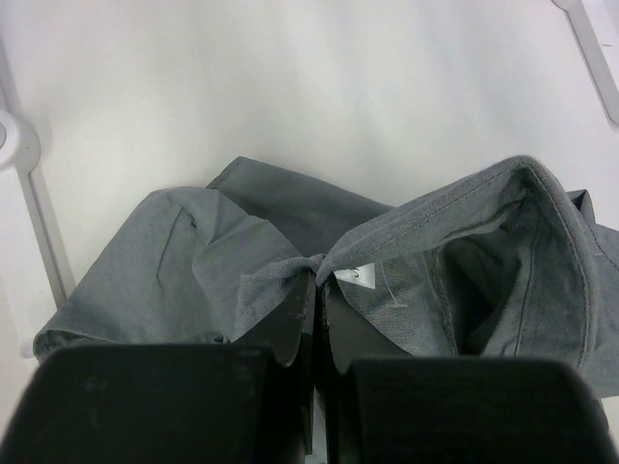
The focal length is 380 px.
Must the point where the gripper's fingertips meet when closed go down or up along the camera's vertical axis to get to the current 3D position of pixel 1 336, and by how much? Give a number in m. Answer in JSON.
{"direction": "down", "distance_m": 0.062}

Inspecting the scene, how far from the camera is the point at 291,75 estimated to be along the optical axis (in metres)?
0.37

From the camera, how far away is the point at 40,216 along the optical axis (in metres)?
0.31

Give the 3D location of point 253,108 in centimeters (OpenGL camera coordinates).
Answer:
(-5.8, 11.9, -36.1)

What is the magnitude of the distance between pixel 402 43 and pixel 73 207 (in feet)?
1.18

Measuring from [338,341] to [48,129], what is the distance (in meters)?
0.36

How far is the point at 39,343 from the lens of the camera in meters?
0.26

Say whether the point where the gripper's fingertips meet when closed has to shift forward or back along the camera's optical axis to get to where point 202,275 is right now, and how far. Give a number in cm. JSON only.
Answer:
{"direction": "forward", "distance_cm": 12.7}

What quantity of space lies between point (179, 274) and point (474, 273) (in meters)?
0.20

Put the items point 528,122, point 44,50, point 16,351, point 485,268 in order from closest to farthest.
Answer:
point 485,268, point 16,351, point 44,50, point 528,122

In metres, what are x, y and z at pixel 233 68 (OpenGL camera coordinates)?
(-0.079, 0.161, -0.367)

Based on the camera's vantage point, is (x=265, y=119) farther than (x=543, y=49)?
No

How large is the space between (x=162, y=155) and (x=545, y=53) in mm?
429

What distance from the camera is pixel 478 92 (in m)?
0.40

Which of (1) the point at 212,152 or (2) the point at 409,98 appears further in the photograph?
(2) the point at 409,98

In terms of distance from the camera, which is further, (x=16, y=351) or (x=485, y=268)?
(x=16, y=351)

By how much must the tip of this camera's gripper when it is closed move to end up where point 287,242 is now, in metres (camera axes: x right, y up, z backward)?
(-0.022, 0.012, -0.146)

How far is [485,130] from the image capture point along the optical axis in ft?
1.29

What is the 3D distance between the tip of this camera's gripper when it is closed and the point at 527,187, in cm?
8.8

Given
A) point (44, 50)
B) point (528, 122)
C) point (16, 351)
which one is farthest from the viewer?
point (528, 122)

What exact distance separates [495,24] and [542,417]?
0.50m

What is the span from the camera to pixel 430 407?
0.101 ft

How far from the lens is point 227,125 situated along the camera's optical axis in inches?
13.93

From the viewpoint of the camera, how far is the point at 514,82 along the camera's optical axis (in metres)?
0.41

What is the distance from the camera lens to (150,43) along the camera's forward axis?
36.1cm

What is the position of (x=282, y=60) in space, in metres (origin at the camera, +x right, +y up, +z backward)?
(-0.032, 0.173, -0.377)

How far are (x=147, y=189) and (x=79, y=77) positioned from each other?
126 millimetres
